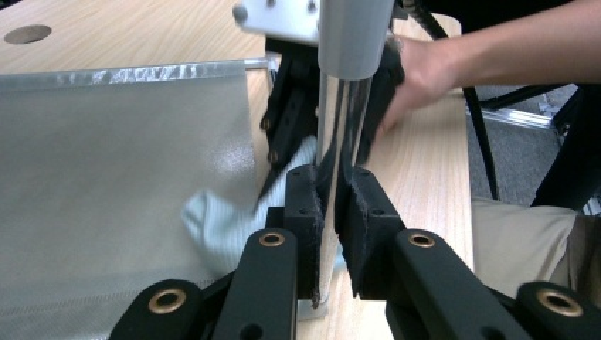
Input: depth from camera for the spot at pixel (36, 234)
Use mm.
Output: The camera is 211 millimetres from the spot at pixel (36, 234).
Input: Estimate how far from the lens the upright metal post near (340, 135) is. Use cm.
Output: 7.8 centimetres, roughly.
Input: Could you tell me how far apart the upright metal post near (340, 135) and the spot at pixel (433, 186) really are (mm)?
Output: My estimate is 199 millimetres.
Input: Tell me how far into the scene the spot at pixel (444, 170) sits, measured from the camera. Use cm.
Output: It's roughly 26.1 centimetres from the lens.
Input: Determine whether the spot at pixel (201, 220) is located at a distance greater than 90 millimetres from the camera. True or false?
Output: true
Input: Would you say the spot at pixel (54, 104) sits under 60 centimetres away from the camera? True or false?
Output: true
